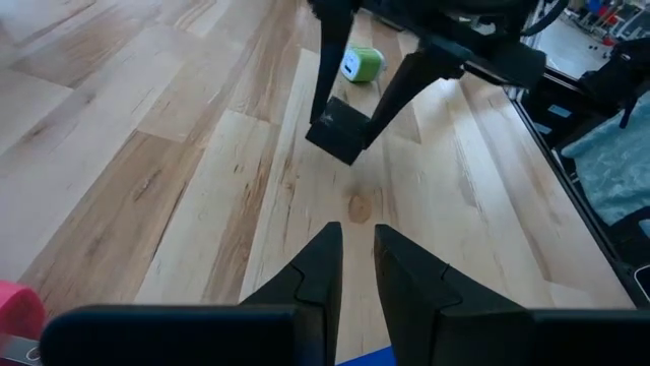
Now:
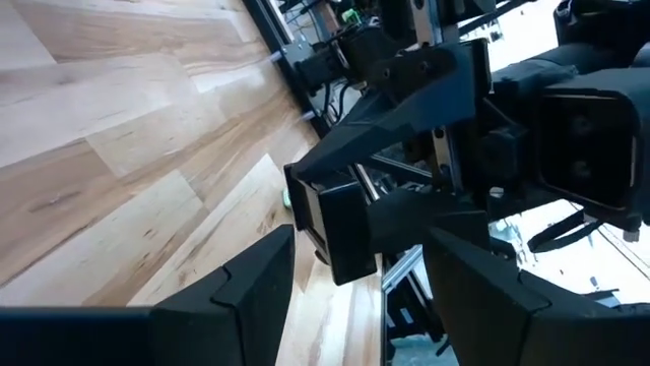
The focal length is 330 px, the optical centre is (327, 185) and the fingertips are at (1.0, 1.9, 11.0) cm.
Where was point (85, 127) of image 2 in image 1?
[130, 122]
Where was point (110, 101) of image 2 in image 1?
[134, 90]
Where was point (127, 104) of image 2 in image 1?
[149, 84]
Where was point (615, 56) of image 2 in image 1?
out of view
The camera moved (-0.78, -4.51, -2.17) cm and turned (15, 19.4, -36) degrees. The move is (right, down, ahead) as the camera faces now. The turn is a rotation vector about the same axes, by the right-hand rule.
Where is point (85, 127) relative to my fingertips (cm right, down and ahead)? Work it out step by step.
In image 1: (130, 122)
Lens distortion: small
Corrected for the turn = (130, 122) rotated by (-15, -19.4, 36) degrees = (38, 37)
Shift in y = 37 - 127 = -90 px
Pixels from centre = 37 - 185 = -148 px
Depth = (focal length * move down - pixels from centre * move ahead) / shift = (330 * (-4.51) - (-148) * (-2.17)) / (-90) = (-1488.3 - 321.16) / (-90) = -1809.46 / (-90) = 20.1 cm
Right of the camera ~ -14.9 cm
Down from the camera ~ -3.6 cm
Offset = (right, down, depth) - fingertips = (-14.9, -3.6, 20.1) - (1.0, 1.9, 11.0) = (-15.9, -5.5, 9.1) cm
Would closing now pinch that exact spot? no
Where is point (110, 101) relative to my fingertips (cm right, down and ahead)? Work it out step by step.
In image 1: (134, 90)
Lens distortion: small
Corrected for the turn = (134, 90) rotated by (-15, -19.4, 36) degrees = (72, 17)
Shift in y = 17 - 101 = -84 px
Pixels from centre = 17 - 185 = -168 px
Depth = (focal length * move down - pixels from centre * move ahead) / shift = (330 * (-4.51) - (-168) * (-2.17)) / (-84) = (-1488.3 - 364.56) / (-84) = -1852.86 / (-84) = 22.1 cm
Right of the camera ~ -14.7 cm
Down from the camera ~ -5.7 cm
Offset = (right, down, depth) - fingertips = (-14.7, -5.7, 22.1) - (1.0, 1.9, 11.0) = (-15.7, -7.6, 11.1) cm
Would closing now pinch that exact spot? no
